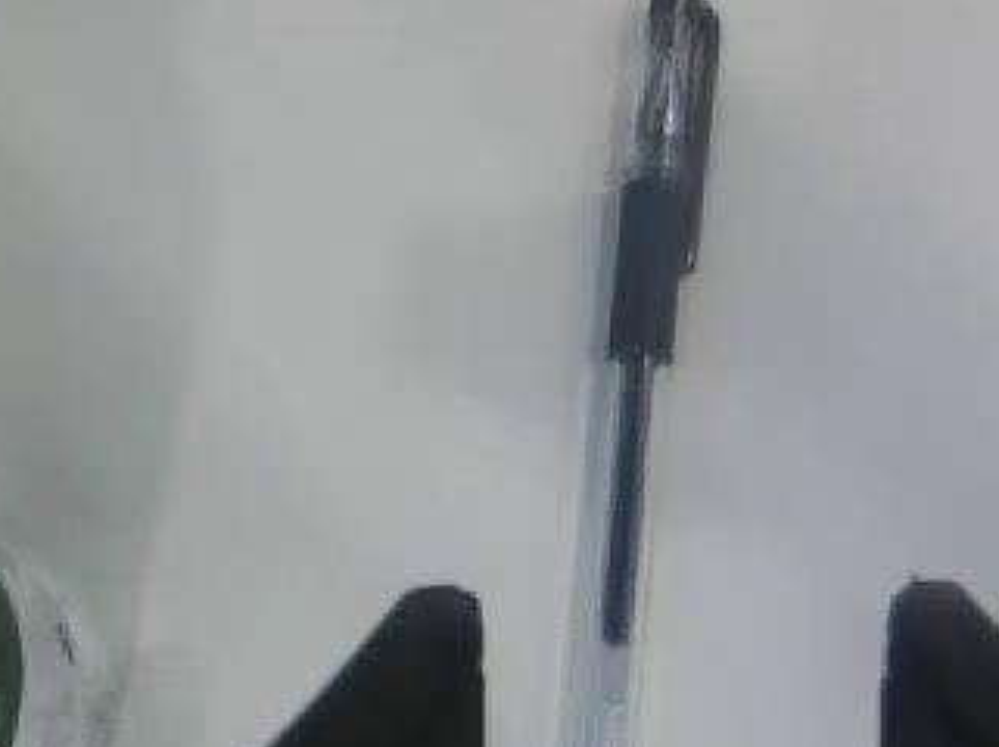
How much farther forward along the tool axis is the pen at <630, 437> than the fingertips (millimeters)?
110 mm.
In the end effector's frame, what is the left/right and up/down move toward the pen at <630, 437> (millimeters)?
Left 7 mm / down 32 mm.
